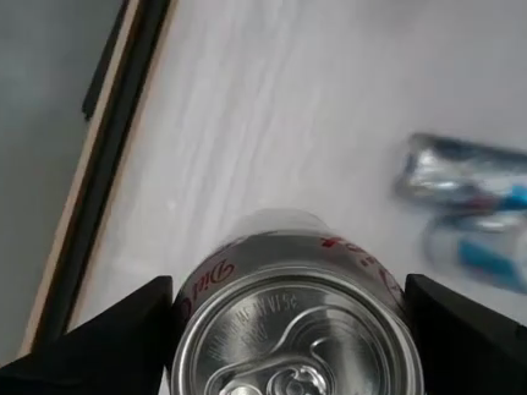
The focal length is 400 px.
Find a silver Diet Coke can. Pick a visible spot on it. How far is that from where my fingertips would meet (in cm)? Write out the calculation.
Where the fingertips would meet: pixel (278, 293), depth ≈ 11.0 cm
Silver Diet Coke can: pixel (294, 360), depth ≈ 8.1 cm
Forward = object depth − fingertip depth = 8.1 − 11.0 = -2.9 cm
Right of the fingertips ≈ 0.1 cm
Down from the fingertips ≈ 0.9 cm
Distance = √(forward² + right² + down²) = √((-2.9)² + 0.1² + 0.9²) = 3.0 cm
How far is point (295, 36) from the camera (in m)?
0.347
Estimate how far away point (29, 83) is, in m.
1.163
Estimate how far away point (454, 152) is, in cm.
29.1
